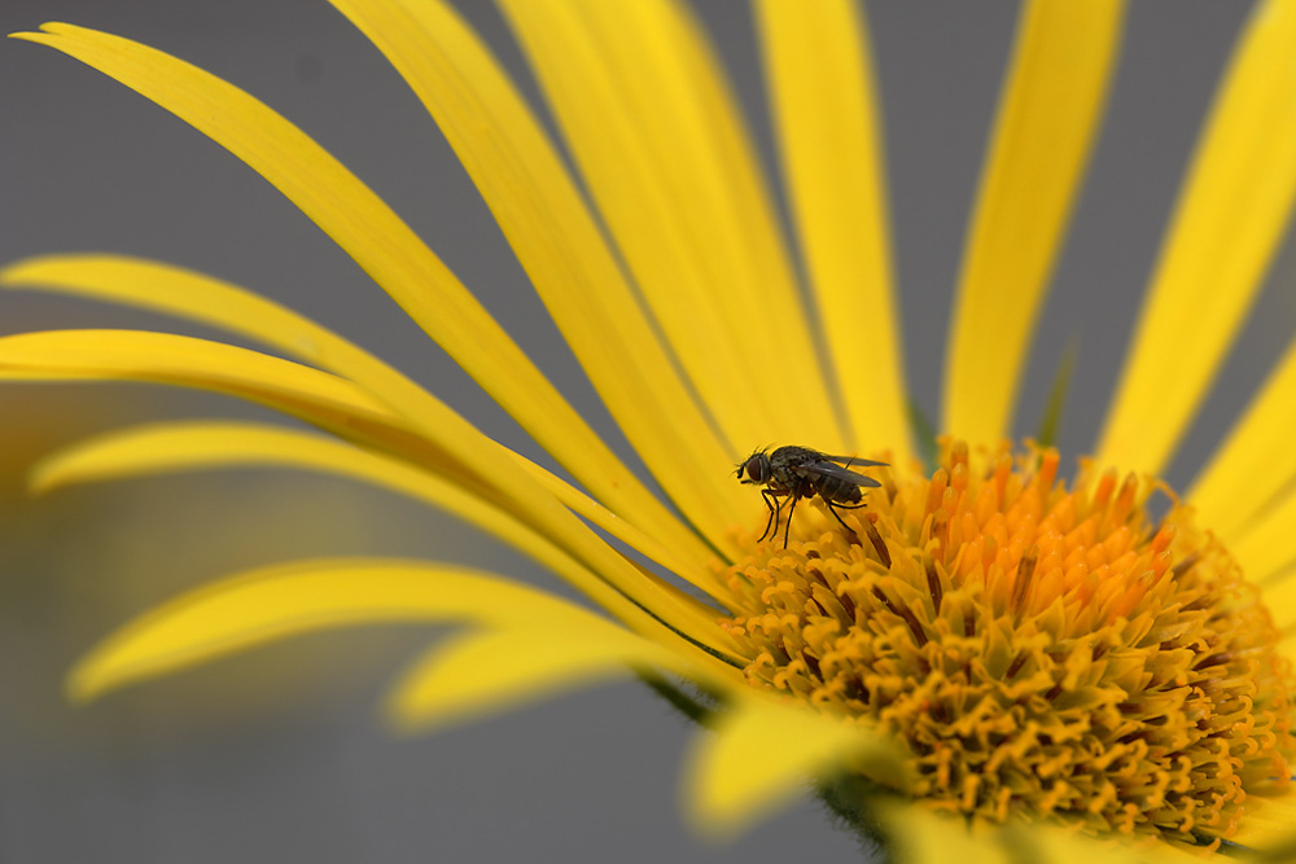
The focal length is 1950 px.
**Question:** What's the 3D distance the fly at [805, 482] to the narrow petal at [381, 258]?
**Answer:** 1.6cm

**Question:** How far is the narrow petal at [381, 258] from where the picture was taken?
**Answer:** 5.8cm

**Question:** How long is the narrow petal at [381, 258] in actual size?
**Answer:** 2.5cm

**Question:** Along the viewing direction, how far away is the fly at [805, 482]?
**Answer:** 6.3cm

